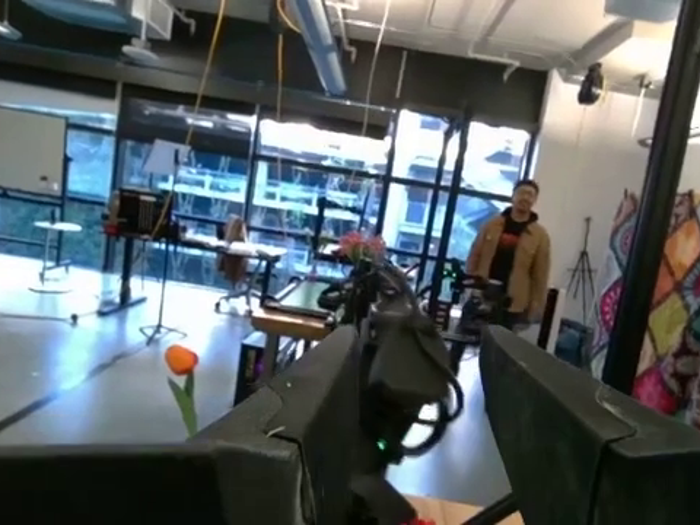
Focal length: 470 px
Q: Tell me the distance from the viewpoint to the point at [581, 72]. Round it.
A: I'd estimate 4.64 meters.
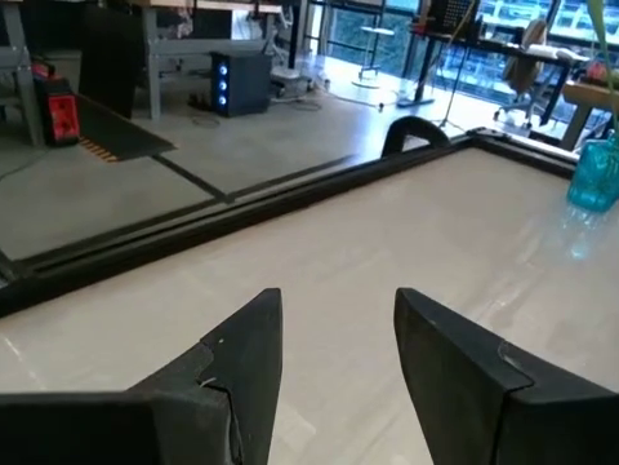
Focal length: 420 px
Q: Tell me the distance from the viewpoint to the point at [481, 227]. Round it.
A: I'd estimate 0.47 meters.
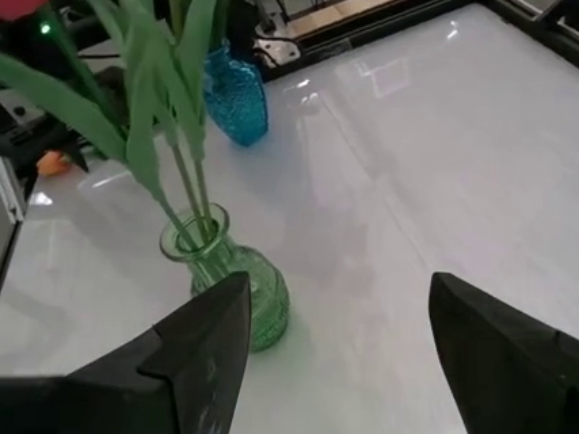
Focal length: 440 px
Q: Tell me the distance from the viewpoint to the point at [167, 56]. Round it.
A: I'd estimate 0.22 meters.
